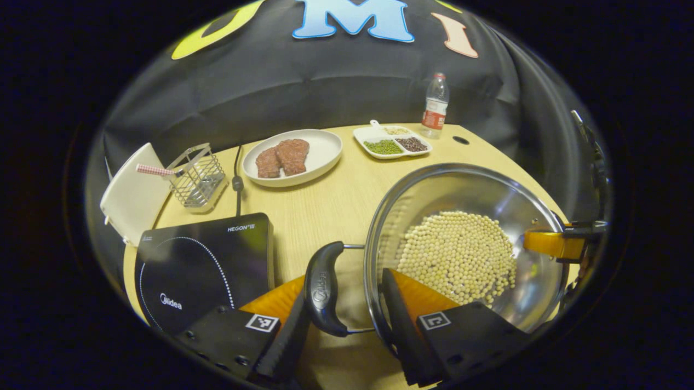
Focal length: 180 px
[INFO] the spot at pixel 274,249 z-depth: 19.8 cm
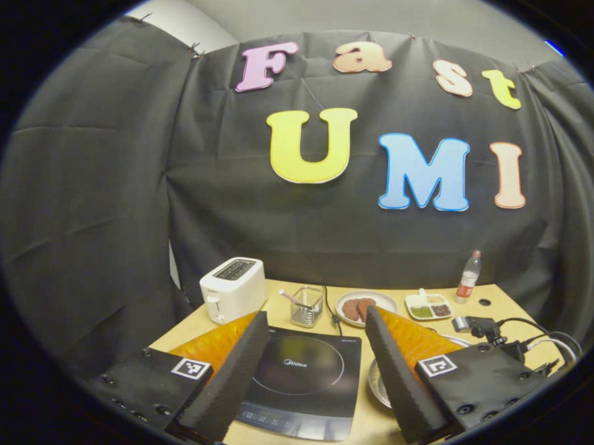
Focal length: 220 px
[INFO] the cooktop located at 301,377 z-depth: 33.8 cm
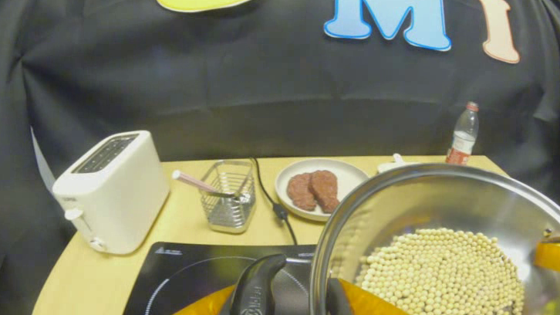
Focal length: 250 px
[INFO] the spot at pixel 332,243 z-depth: 14.6 cm
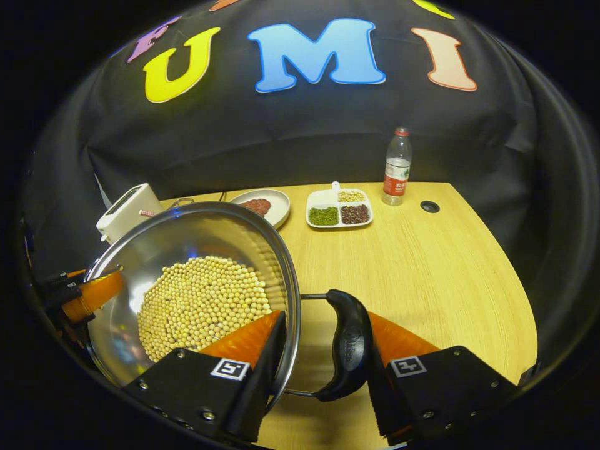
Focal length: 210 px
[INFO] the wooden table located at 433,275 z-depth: 29.4 cm
